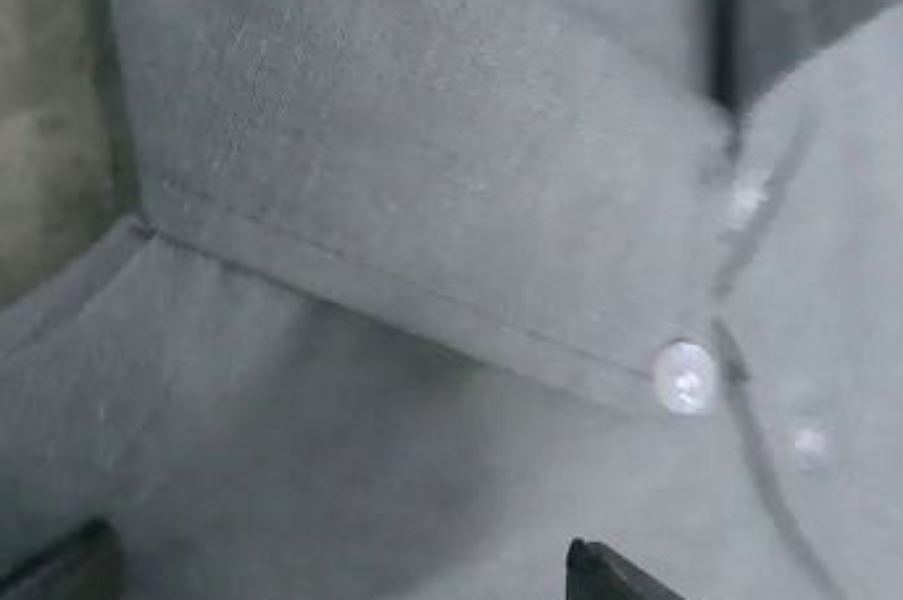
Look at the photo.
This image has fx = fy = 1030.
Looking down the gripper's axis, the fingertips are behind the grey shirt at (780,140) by 5.1 inches.
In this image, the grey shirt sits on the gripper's right.
